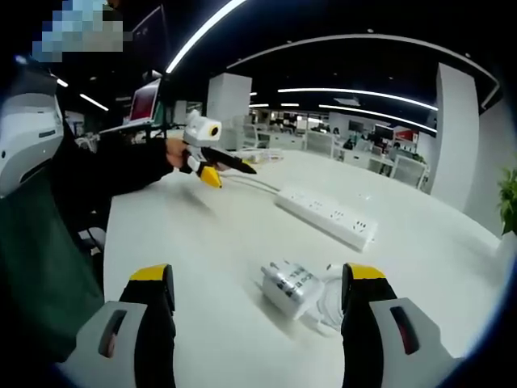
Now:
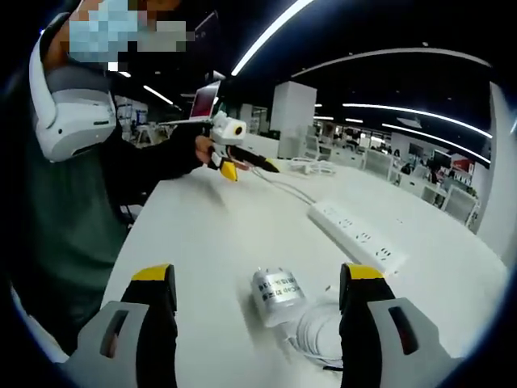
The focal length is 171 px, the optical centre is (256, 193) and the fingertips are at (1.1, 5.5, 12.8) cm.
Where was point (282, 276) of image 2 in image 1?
[292, 268]
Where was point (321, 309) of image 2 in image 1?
[331, 284]
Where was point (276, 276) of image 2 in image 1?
[288, 270]
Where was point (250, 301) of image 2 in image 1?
[264, 300]
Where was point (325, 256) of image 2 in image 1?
[308, 239]
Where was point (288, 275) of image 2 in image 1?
[296, 265]
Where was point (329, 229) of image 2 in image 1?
[300, 214]
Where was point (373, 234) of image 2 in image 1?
[345, 210]
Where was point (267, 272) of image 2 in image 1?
[277, 268]
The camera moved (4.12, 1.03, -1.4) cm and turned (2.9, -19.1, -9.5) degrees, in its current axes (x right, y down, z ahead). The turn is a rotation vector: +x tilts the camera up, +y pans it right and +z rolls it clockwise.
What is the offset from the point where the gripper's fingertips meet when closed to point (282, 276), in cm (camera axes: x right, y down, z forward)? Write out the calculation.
In image 1: (292, 268)
Lens distortion: small
Corrected for the turn = (292, 268) rotated by (-2.9, 19.1, 9.5) degrees = (344, 300)
Shift in x = 344 - 282 = 62 px
Pixels from centre = 344 - 256 = 88 px
Depth = (focal length · move right - pixels from centre · move ahead) / shift = (171 · 4.12 - 88 · (-1.4)) / 62 = (704.52 - (-123.2)) / 62 = 827.72 / 62 = 13.4 cm
Right of the camera ≈ 2.2 cm
Down from the camera ≈ 7.2 cm
Offset = (right, down, depth) - fingertips = (2.2, 7.2, 13.4) - (1.1, 5.5, 12.8) = (1.1, 1.7, 0.6) cm
Between the fingers? maybe
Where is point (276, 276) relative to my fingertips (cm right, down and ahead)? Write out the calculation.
In image 1: (288, 270)
Lens distortion: small
Corrected for the turn = (288, 270) rotated by (-2.9, 19.1, 9.5) degrees = (338, 301)
Shift in x = 338 - 276 = 62 px
Pixels from centre = 338 - 256 = 82 px
Depth = (focal length · move right - pixels from centre · move ahead) / shift = (171 · 4.12 - 82 · (-1.4)) / 62 = (704.52 - (-114.8)) / 62 = 819.32 / 62 = 13.2 cm
Right of the camera ≈ 1.7 cm
Down from the camera ≈ 7.1 cm
Offset = (right, down, depth) - fingertips = (1.7, 7.1, 13.2) - (1.1, 5.5, 12.8) = (0.6, 1.6, 0.4) cm
Between the fingers? maybe
